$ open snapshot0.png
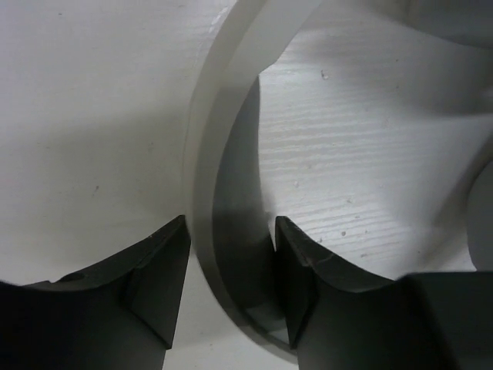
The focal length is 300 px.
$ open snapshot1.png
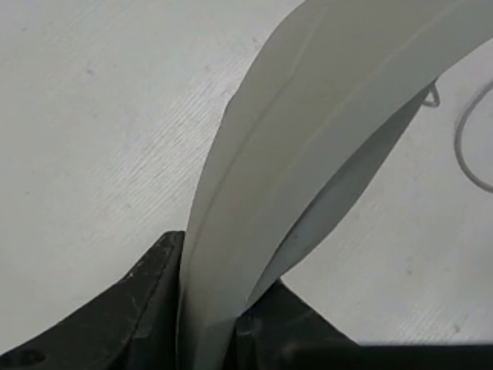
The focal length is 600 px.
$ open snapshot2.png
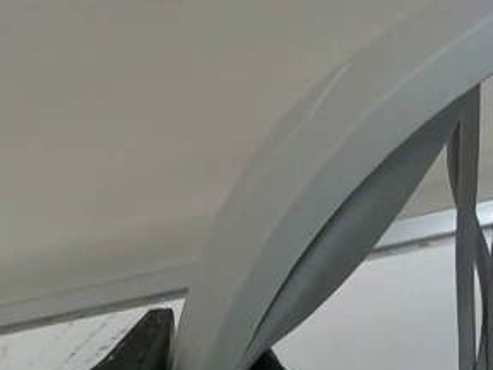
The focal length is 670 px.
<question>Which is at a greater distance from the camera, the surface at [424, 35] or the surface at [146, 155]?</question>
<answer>The surface at [146, 155] is the farther one.</answer>
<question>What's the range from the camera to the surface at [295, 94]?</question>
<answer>I'd estimate 43.3 cm.</answer>
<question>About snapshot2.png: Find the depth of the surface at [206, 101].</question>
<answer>I'd say 43.3 cm.</answer>
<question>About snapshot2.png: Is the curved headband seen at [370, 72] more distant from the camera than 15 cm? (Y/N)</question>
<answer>N.</answer>
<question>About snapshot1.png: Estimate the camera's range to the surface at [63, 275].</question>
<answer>Close to 45.7 cm.</answer>
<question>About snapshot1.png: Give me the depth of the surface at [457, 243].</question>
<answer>That's 51.8 cm.</answer>
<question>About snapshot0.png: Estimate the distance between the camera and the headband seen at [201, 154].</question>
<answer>I'd estimate 8.3 cm.</answer>
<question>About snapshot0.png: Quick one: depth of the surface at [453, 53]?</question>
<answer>Roughly 14.8 cm from the viewpoint.</answer>
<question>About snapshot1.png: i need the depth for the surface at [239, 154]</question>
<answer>The surface at [239, 154] sits about 9.7 cm away.</answer>
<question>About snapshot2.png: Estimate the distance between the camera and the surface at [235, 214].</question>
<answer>Estimated at 10.5 cm.</answer>
